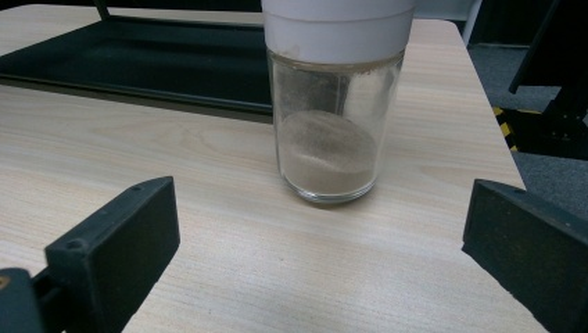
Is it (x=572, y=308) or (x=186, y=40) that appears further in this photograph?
(x=186, y=40)

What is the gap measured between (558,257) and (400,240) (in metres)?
0.111

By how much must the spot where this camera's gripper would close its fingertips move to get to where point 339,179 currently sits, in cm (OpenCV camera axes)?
(1.8, 0.1, 6.6)

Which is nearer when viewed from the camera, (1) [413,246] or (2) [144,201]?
(2) [144,201]

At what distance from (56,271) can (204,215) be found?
0.135m

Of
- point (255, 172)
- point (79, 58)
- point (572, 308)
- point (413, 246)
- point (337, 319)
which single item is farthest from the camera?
point (79, 58)

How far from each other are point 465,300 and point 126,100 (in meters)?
0.326

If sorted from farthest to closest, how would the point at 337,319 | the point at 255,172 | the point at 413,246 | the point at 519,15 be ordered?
1. the point at 519,15
2. the point at 255,172
3. the point at 413,246
4. the point at 337,319

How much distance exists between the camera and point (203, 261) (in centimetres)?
16.5

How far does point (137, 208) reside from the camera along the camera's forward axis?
70 millimetres

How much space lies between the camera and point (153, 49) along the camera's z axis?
1.252 feet

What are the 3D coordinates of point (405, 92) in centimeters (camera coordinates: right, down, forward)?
(11.6, -7.6, 31.0)

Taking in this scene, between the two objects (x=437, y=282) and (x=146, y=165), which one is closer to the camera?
(x=437, y=282)

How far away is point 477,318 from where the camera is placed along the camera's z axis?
13.9cm

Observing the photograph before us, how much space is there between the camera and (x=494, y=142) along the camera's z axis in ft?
0.791

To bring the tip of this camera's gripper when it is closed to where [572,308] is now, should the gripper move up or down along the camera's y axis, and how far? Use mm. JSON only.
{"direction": "down", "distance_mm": 23}

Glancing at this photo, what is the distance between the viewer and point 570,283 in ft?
0.205

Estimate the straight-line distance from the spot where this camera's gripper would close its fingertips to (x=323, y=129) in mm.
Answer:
53

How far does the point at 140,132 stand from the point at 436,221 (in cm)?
24.1

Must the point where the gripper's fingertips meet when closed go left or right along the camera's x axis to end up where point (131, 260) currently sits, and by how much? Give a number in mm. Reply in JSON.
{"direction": "left", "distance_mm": 45}

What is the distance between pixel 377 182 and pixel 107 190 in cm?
18.7

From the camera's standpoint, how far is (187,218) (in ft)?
0.616

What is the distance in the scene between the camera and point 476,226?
8.6 centimetres

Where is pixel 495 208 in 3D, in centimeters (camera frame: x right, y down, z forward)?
(5.3, 1.1, 7.9)

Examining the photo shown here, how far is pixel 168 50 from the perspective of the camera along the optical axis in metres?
0.377

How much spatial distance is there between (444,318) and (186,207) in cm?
15.6

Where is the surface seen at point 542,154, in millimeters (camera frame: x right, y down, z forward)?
(1024, -47, 1227)
